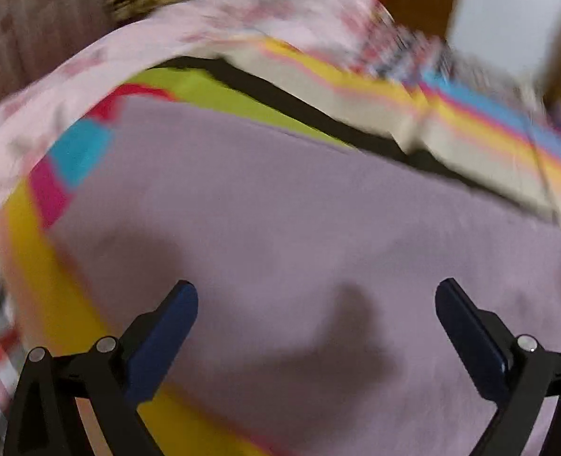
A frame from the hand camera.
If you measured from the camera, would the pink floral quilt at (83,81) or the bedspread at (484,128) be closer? the bedspread
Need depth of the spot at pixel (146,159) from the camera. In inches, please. around 7.2 inches
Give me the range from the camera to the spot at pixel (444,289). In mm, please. around 97 millimetres
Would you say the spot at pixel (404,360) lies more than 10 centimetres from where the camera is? yes
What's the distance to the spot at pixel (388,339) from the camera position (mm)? around 131 millimetres
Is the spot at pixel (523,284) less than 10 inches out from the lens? yes
